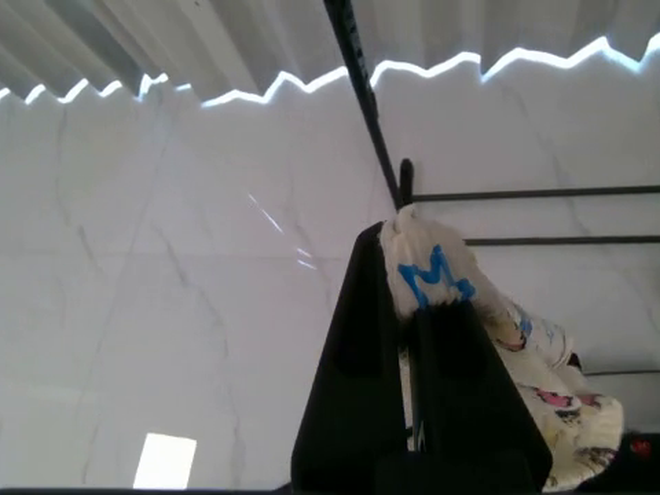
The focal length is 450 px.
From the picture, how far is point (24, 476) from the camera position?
1.244m

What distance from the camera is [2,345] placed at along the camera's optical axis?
144.9cm

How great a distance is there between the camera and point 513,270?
3.737ft

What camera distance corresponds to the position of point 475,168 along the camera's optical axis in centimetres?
127.6

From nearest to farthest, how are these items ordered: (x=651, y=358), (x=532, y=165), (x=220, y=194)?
1. (x=651, y=358)
2. (x=532, y=165)
3. (x=220, y=194)

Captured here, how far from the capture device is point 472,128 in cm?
132.4

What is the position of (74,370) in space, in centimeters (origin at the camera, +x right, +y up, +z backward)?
(-74.5, -36.1, -134.6)

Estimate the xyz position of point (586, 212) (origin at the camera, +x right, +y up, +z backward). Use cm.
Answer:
(67.8, 9.3, -114.4)

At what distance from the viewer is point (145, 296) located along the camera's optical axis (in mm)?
1390

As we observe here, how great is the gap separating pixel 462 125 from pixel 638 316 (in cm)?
70.3

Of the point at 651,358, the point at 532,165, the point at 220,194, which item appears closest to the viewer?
the point at 651,358

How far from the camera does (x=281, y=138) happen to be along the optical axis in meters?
1.493

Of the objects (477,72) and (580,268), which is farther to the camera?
(477,72)

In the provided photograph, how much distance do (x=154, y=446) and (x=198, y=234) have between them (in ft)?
2.008

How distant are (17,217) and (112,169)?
384mm

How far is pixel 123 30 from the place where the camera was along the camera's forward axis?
4.991 feet

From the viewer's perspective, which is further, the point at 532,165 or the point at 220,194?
the point at 220,194

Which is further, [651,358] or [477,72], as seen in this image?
[477,72]

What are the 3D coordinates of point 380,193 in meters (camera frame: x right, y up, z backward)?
(0.151, 0.161, -1.325)

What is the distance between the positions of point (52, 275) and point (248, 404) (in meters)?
0.832

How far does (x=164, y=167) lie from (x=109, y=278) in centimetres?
41.4

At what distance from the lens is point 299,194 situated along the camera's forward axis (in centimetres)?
139.4

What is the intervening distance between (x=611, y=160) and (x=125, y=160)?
1.556 metres
